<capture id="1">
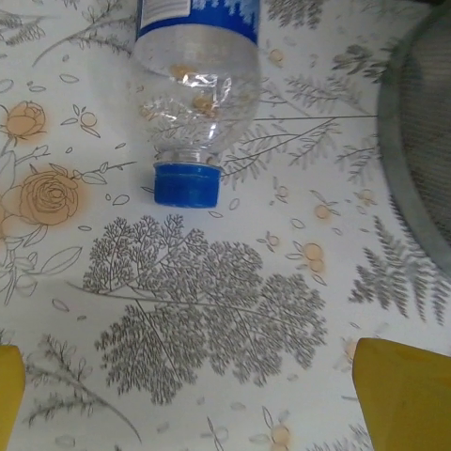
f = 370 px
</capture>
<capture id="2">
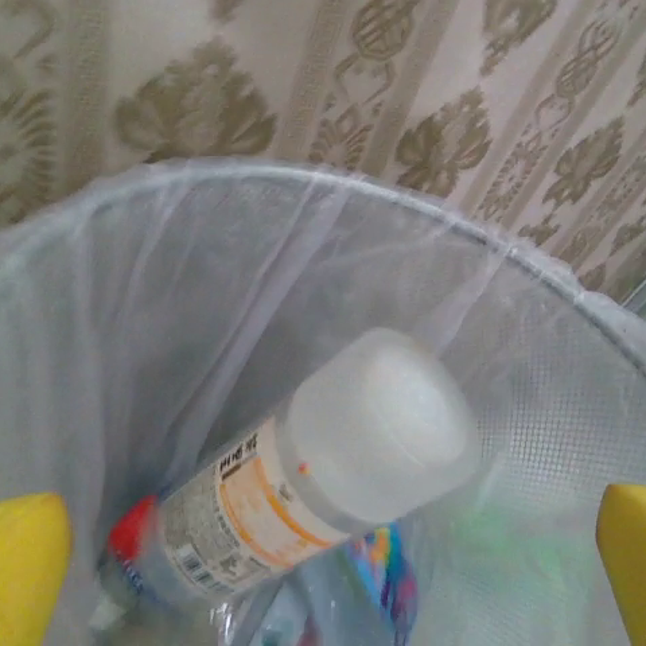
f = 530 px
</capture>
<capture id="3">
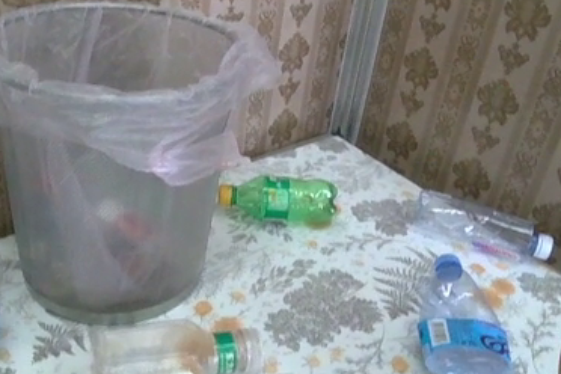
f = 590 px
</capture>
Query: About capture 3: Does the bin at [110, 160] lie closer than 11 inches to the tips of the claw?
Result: no
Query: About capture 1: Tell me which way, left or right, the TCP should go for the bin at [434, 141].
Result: right
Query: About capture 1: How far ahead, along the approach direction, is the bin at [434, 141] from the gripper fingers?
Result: approximately 4.8 inches
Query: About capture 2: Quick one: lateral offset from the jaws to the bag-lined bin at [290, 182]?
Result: left: 0.6 inches
